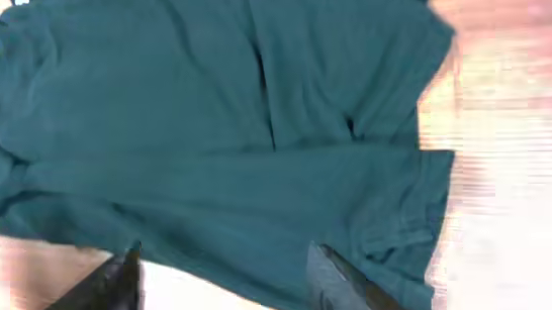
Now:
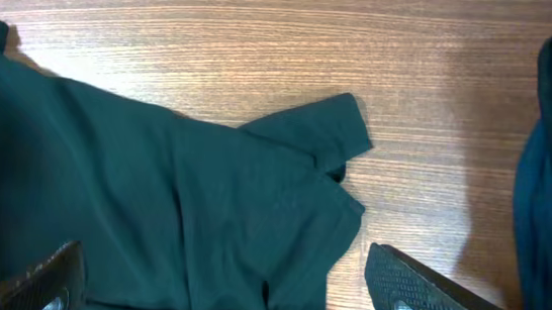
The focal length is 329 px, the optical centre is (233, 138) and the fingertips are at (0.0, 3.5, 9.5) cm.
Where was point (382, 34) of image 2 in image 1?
out of view
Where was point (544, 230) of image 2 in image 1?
out of view
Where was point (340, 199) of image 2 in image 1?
[424, 16]
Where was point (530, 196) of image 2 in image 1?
out of view
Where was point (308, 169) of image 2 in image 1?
out of view
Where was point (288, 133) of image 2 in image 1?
out of view
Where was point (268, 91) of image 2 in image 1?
out of view
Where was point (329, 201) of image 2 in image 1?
[411, 20]
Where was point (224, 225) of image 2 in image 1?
[304, 67]
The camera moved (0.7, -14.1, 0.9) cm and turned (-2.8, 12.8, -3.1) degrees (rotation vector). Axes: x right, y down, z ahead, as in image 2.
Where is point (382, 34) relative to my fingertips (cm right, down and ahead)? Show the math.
Same point in image 1: out of view, so can't triangulate
Depth by eye ≈ 27.6 cm
Right of the camera = (x − centre x) × depth ÷ focal length = (382 − 233) × 27.6 ÷ 329 = 12.5 cm
Down from the camera = (y − centre y) × depth ÷ focal length = (34 − 138) × 27.6 ÷ 329 = -8.7 cm
Offset = (right, down, depth) − fingertips = (12.5, -8.7, 27.6) − (0.0, 3.5, 9.5) = (12.5, -12.2, 18.1) cm
If I closed now, would that point be between the fingertips? no
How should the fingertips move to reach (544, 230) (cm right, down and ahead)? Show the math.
Same point in image 1: out of view, so can't triangulate
Depth by eye ≈ 21.8 cm
Right of the camera ≈ 20.8 cm
Down from the camera ≈ 6.2 cm
Offset = (right, down, depth) − fingertips = (20.8, 6.2, 21.8) − (0.0, 3.5, 9.5) = (20.8, 2.7, 12.3) cm
If I closed now, would that point be between the fingertips? no
